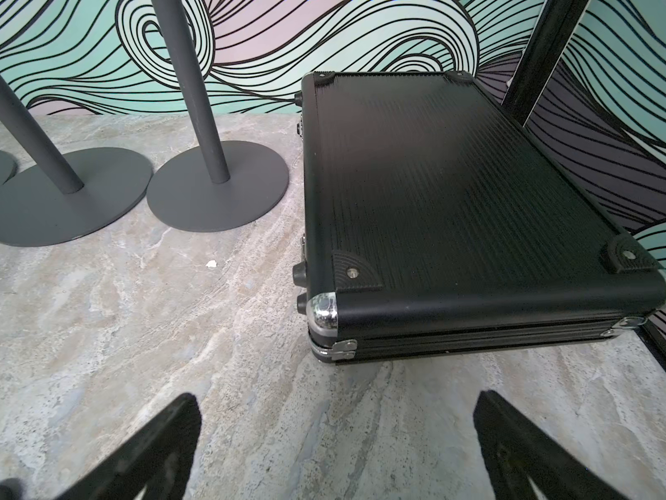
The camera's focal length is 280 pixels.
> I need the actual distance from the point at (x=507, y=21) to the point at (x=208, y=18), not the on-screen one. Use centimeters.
about 37.8 cm
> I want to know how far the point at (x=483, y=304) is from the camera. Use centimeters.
about 15.7 cm
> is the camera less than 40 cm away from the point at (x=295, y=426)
yes
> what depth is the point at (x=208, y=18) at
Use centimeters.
about 34.1 cm
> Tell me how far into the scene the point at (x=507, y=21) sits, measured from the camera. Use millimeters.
about 360 mm
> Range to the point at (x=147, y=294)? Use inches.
about 8.3 in
